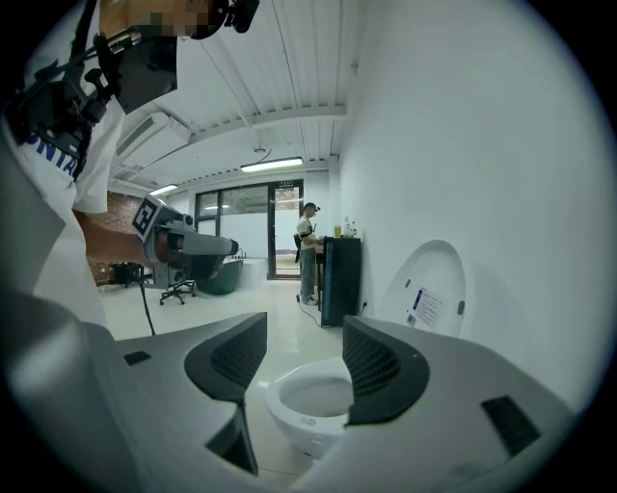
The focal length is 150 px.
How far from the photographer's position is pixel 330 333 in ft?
4.723

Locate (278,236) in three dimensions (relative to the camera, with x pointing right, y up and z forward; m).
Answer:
(-0.663, 0.196, 3.675)

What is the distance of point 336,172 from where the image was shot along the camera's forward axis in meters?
2.912

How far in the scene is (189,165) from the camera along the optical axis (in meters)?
2.716

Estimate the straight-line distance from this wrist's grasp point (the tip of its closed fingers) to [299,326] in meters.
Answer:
1.771

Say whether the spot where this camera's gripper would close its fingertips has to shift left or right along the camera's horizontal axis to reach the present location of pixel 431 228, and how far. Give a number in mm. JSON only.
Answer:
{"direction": "right", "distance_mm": 536}

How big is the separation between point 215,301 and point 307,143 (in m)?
3.362

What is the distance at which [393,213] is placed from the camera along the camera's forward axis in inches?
32.54

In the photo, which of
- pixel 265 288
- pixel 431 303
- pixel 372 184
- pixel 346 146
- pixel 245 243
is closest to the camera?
pixel 431 303

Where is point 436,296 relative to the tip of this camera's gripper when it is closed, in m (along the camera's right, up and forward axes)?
(0.443, -0.119, 0.259)

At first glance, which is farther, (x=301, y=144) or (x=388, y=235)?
(x=301, y=144)

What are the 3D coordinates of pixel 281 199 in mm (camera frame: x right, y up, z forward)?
(-590, 1135, 3611)

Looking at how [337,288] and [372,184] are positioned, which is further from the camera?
[337,288]

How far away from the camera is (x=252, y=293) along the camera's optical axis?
2.739 metres

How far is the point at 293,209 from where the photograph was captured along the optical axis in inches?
140.61

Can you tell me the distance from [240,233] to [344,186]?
2908 millimetres

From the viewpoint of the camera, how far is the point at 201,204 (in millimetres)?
3917

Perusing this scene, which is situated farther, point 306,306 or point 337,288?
point 306,306

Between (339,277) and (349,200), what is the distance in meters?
1.228

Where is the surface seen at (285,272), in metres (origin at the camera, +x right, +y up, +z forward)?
(-0.474, -0.754, 3.715)

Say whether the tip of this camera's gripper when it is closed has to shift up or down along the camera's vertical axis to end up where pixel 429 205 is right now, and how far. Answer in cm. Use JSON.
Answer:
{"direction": "up", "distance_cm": 21.5}

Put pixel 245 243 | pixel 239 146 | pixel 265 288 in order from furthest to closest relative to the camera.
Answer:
1. pixel 245 243
2. pixel 265 288
3. pixel 239 146

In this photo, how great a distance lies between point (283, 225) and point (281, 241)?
15.57 inches

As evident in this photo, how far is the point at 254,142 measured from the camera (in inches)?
92.48

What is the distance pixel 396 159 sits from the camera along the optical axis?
70.6 cm

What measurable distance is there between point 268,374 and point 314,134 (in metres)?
3.272

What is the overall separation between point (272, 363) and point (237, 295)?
1.872 m
